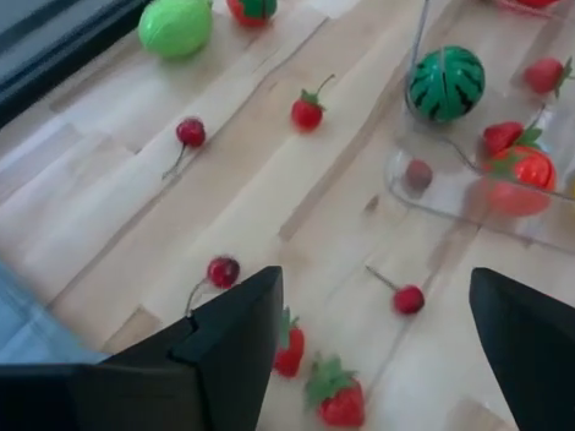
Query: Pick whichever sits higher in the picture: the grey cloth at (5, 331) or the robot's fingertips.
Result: The robot's fingertips
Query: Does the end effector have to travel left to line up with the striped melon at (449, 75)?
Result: No
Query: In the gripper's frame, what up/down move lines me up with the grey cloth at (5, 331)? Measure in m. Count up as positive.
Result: -0.098
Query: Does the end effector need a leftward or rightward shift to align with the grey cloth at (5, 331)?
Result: left
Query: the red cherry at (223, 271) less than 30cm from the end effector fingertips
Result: Yes
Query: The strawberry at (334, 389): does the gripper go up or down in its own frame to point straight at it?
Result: down
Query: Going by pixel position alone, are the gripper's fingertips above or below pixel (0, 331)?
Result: Above
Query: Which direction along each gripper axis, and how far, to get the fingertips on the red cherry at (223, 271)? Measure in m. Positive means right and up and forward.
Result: [-0.093, -0.075, 0.146]
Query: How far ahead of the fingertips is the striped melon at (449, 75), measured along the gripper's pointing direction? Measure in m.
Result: 0.233
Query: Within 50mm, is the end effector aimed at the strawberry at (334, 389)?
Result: No
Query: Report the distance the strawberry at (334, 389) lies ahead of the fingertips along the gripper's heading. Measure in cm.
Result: 9.9
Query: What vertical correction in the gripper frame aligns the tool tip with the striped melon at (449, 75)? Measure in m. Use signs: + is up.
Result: 0.052
